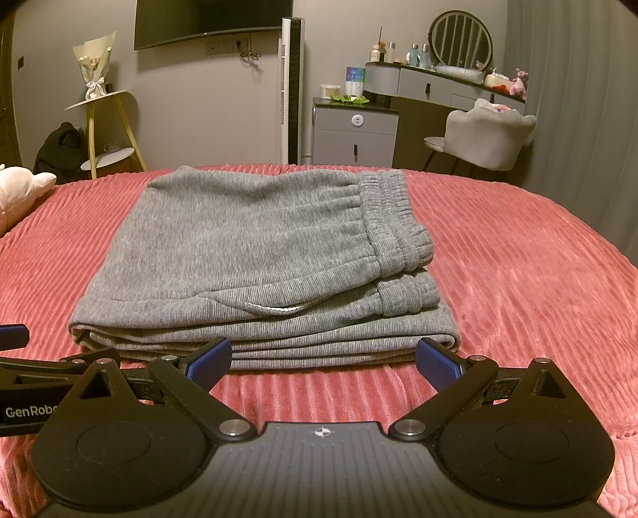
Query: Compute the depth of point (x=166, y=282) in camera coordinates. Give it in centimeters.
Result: About 22 centimeters.
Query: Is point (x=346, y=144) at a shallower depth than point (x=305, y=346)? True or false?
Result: False.
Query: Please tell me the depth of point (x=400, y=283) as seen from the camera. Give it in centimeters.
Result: About 25 centimeters.
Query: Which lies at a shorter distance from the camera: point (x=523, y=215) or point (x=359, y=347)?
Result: Point (x=359, y=347).
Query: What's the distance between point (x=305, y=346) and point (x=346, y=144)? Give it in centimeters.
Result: About 130 centimeters.
